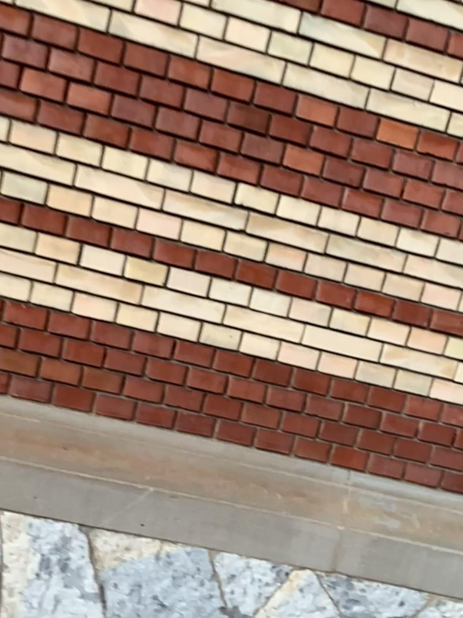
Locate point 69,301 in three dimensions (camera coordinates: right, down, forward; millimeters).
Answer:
(-473, -19, 2292)

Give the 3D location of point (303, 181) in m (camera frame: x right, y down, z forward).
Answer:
(0.21, -0.37, 2.27)

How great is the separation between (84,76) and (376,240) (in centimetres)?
96

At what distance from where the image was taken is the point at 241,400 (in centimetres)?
237

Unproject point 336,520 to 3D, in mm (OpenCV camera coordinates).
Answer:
(326, 660, 2356)

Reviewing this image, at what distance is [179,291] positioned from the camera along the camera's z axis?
2298mm

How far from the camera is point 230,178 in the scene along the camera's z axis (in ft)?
7.39

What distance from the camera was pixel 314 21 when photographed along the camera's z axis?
2.19 m

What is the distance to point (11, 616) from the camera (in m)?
2.32

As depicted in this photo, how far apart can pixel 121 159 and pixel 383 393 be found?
106cm

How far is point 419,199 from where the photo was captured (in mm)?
2290

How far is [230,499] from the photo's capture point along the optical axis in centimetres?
233

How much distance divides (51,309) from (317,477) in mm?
962

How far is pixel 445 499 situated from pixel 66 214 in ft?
4.83

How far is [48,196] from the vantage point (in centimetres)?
224

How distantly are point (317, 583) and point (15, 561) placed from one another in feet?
3.01

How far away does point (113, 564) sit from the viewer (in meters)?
2.31

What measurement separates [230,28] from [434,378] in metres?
1.20
